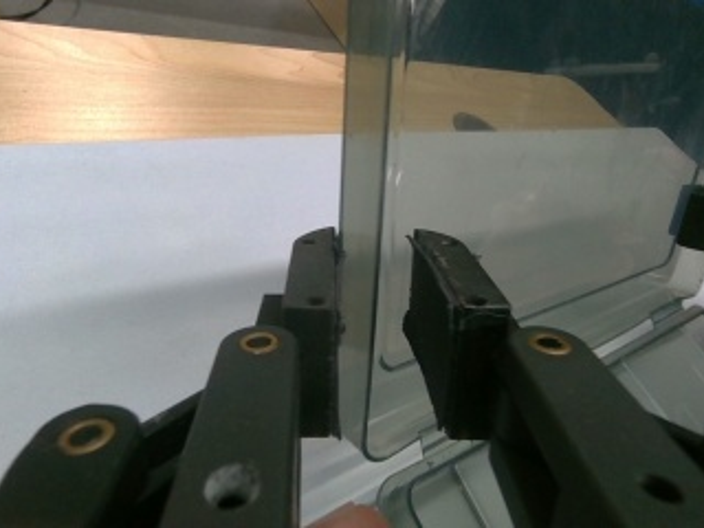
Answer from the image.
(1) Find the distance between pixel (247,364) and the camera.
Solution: The distance between the camera and pixel (247,364) comes out to 0.067 m.
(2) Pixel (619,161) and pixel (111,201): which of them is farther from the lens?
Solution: In terms of distance to the camera, between pixel (619,161) and pixel (111,201) the larger belongs to pixel (619,161).
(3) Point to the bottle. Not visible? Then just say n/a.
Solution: n/a
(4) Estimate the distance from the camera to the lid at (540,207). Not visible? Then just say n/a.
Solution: The lid at (540,207) sits 0.183 m from the camera.
